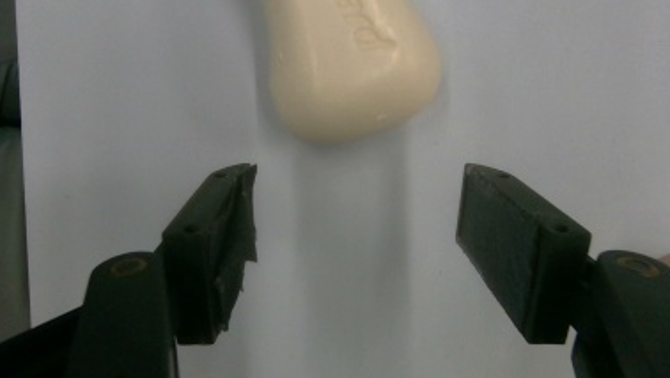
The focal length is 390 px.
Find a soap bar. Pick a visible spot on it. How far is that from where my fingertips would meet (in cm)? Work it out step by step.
Where the fingertips would meet: at (352, 187), depth ≈ 11.2 cm
Soap bar: at (355, 55), depth ≈ 10.1 cm
Forward = object depth − fingertip depth = 10.1 − 11.2 = -1.1 cm
Right of the fingertips ≈ 0.0 cm
Down from the fingertips ≈ -3.5 cm
Total distance = √(forward² + right² + down²) = √((-1.1)² + 0.0² + (-3.5)²) = 3.7 cm
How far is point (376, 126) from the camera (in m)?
0.108
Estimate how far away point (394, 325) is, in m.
0.140
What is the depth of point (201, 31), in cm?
13.0
